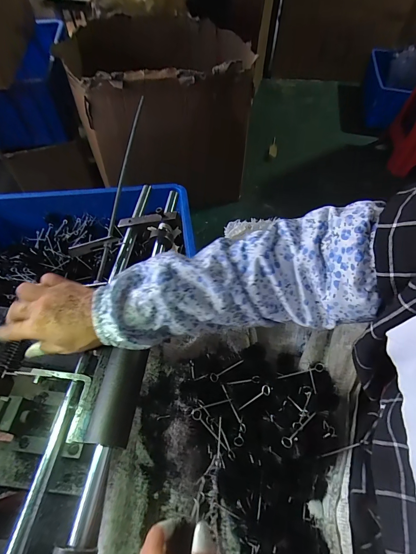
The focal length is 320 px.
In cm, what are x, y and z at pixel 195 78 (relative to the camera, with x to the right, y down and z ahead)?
(-3.9, -62.6, 99.4)

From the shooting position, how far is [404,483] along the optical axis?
22.6cm

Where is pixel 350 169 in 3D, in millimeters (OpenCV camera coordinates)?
(816, -617, 1793)

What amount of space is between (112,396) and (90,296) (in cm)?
10.6

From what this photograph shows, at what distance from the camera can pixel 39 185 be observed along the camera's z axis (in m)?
1.358

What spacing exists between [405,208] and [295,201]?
150.4 centimetres

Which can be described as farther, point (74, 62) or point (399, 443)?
point (74, 62)

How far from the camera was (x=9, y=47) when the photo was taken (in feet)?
3.468

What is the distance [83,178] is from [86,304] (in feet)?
4.003

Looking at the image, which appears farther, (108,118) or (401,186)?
(401,186)

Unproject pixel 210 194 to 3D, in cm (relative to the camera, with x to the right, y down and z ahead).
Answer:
(1.3, -36.8, 141.1)

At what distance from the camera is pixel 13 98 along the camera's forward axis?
112.0cm

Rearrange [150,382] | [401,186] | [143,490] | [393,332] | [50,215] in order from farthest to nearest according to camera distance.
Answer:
[401,186] → [50,215] → [150,382] → [143,490] → [393,332]

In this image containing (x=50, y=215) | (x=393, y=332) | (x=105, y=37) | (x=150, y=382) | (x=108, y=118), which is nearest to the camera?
(x=393, y=332)

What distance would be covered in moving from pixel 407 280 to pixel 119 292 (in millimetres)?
254

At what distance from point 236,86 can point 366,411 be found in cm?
107.0

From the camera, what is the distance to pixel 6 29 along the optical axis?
104.1 centimetres

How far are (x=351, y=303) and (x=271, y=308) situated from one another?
0.078 meters

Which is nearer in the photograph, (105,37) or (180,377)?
(180,377)

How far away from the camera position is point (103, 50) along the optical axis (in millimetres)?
1251

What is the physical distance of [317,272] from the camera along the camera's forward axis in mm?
270

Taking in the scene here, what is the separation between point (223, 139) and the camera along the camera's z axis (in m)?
1.218

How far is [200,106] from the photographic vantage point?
107.7 centimetres
